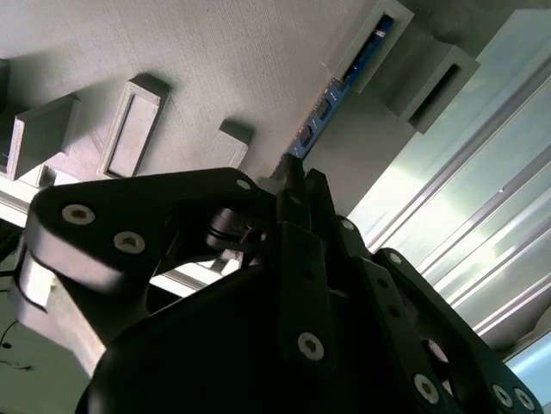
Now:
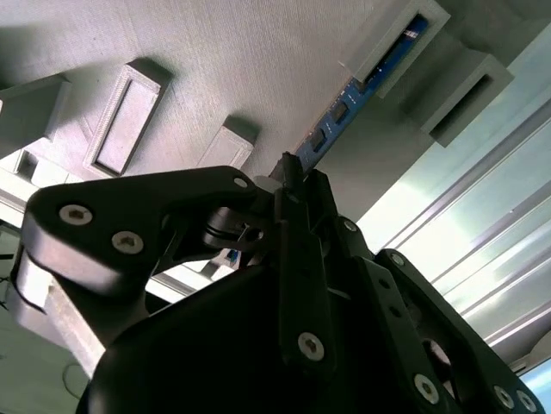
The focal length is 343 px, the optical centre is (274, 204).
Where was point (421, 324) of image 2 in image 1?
on the gripper
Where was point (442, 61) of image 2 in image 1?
[417, 54]
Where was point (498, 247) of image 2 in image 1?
[493, 225]
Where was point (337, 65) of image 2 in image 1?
[319, 66]
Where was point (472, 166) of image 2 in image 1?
[457, 150]
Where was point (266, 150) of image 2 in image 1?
[260, 149]
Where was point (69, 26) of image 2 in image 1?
[76, 51]
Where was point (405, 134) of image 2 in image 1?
[389, 125]
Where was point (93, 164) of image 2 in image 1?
[105, 173]
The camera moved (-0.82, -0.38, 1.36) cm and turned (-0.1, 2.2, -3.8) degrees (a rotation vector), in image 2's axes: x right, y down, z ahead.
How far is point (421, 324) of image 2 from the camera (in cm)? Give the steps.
Same point in image 1: it moves with the camera, so can't triangulate
Depth by eye ≈ 10.0 cm
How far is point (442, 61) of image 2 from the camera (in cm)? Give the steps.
Same point in image 1: (417, 54)
Lens distortion: small
Corrected for the turn = (417, 54) rotated by (0.1, -2.2, 3.8) degrees = (411, 65)
Parallax in x = 411 - 442 = -31 px
Pixels from centre = 411 - 274 = 137 px
Depth = (focal length × move right - pixels from centre × move ahead) / parallax = (343 × (-0.82) - 137 × 1.36) / (-31) = (-281.26 - 186.32) / (-31) = -467.58 / (-31) = 15.1 cm
